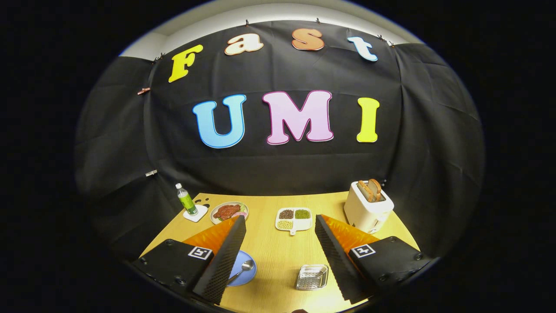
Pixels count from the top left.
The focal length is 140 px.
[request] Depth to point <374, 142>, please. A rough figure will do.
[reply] 72 centimetres from the camera.
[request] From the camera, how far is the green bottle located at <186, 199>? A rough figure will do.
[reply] 59 centimetres, roughly.
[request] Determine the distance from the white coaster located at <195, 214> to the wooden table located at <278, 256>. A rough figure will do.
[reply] Looks like 52 centimetres.
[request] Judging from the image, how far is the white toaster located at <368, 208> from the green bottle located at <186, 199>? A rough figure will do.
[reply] I get 79 centimetres.
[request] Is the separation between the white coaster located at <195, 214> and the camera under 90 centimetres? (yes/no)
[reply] yes
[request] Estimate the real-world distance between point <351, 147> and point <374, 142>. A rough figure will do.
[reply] 17 centimetres or so.
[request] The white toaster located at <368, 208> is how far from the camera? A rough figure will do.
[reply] Depth: 37 centimetres.
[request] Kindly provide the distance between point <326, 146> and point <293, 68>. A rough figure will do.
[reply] It's about 52 centimetres.
